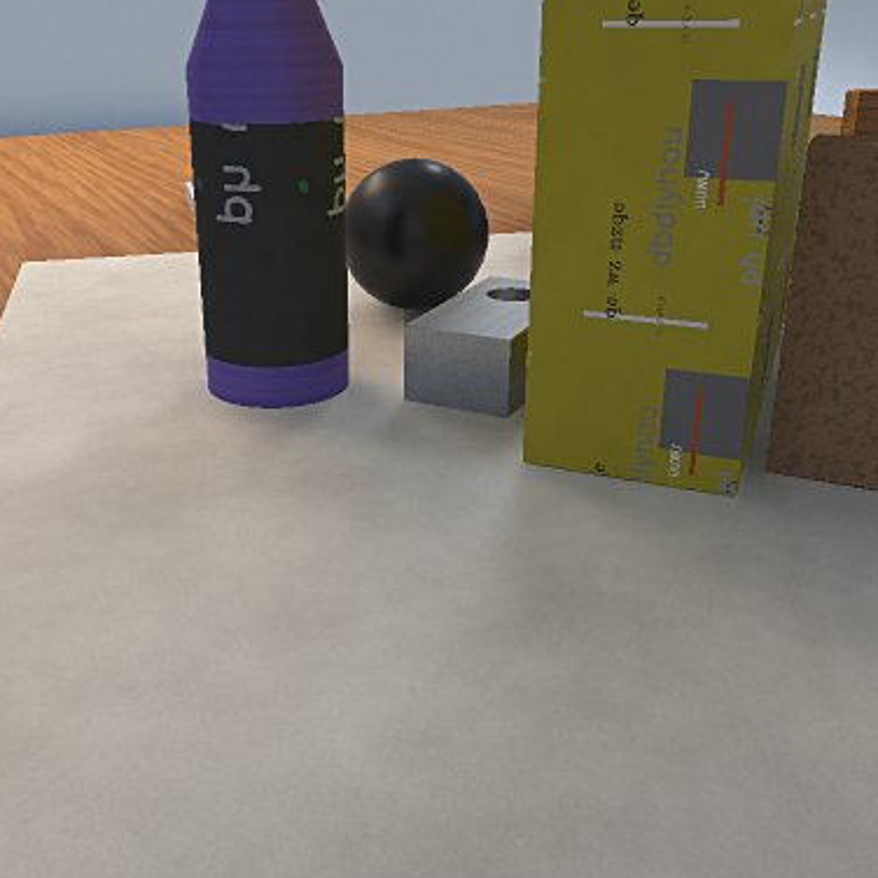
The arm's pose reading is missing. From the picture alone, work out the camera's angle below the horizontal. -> 23°
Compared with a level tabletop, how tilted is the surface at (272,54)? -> 68°
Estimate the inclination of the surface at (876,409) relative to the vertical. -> 0°
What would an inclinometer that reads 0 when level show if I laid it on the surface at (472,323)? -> 1°
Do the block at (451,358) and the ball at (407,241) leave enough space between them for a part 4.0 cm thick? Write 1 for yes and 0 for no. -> 0
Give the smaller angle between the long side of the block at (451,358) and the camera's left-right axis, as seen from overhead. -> 65°
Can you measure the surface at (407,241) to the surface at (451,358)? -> 9.8 cm
